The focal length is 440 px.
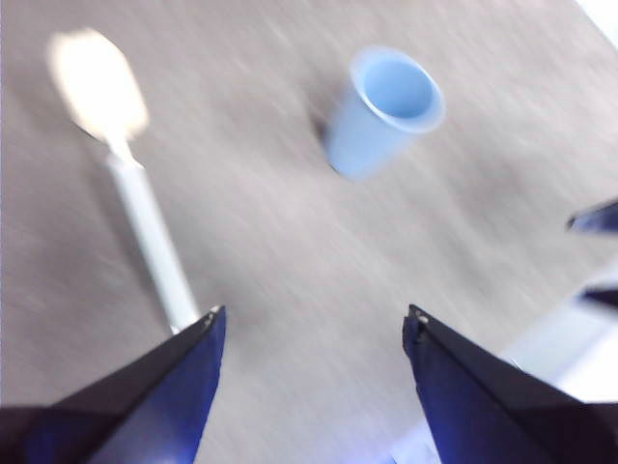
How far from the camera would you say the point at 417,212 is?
18.68 inches

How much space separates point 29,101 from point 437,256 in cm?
40.9

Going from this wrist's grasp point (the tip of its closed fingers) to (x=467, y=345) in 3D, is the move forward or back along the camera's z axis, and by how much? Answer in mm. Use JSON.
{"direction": "back", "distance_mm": 43}

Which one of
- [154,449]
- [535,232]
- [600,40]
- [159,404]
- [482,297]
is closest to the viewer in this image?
[154,449]

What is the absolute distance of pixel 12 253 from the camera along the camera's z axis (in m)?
0.33

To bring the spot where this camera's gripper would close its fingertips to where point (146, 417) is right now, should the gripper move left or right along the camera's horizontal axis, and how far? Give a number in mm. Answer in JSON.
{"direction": "left", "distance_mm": 21}

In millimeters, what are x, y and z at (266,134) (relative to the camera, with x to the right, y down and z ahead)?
(-52, -101, 453)

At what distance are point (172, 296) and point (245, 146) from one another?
17.2 centimetres

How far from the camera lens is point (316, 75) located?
0.51 meters

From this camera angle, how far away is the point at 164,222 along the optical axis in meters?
0.38

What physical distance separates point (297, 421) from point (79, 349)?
170 millimetres

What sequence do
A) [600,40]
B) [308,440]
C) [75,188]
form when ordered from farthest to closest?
[600,40], [75,188], [308,440]

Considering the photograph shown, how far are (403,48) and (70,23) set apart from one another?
394 millimetres

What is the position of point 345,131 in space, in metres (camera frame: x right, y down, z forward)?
(0.027, -0.094, 0.409)

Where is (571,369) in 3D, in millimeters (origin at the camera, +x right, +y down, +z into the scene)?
(264, 142, 457)

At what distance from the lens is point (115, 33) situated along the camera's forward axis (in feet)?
1.47

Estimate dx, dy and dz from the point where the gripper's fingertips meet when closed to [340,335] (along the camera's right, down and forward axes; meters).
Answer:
(0.021, 0.064, 0.252)

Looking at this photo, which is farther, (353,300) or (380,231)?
(380,231)

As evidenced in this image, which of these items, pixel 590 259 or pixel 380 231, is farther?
pixel 590 259

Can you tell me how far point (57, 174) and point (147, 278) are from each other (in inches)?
4.60

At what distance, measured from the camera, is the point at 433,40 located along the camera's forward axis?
0.62m

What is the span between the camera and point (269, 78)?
1.600 ft

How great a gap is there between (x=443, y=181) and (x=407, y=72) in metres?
0.15

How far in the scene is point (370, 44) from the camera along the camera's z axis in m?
0.57

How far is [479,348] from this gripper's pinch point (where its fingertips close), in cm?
5.5

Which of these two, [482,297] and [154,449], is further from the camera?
[482,297]

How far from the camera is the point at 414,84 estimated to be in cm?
41.2
